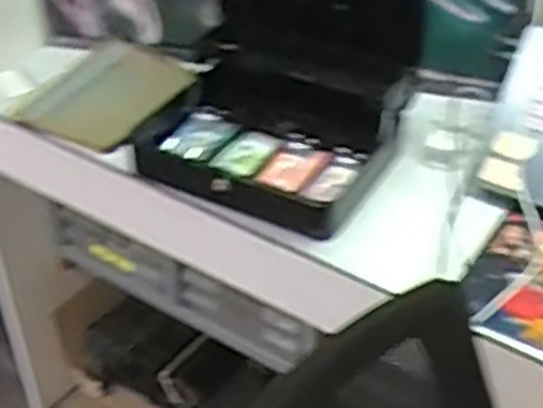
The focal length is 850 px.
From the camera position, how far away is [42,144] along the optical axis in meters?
1.16

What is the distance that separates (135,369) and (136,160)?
71.7cm

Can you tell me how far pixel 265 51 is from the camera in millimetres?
1161

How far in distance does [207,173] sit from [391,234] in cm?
23.6

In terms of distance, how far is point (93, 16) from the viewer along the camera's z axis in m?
1.26

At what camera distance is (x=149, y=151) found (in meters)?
1.13

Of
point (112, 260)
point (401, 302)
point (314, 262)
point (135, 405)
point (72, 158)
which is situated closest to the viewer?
point (401, 302)

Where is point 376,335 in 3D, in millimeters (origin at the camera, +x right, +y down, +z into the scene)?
(73, 92, 591)

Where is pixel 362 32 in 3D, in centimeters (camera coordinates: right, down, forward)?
(11.9, -22.5, 110.8)

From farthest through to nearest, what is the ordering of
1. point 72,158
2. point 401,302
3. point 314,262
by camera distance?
point 72,158
point 314,262
point 401,302

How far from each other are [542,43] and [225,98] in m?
0.42

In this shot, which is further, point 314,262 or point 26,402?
point 26,402

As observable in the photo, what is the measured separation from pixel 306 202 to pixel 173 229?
180 millimetres

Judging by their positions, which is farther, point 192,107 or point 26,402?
point 26,402

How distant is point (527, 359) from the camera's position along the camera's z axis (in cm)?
87.7

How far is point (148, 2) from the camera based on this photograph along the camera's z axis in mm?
1308

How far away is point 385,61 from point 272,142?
19.7 cm

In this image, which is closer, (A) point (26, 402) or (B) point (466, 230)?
(B) point (466, 230)

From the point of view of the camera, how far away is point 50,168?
3.968 ft

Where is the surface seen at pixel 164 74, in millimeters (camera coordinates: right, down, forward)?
(-147, -178, 1172)

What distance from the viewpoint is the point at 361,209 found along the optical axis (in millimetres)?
1023

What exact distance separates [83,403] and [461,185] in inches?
37.83

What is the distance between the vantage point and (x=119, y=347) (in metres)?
1.70
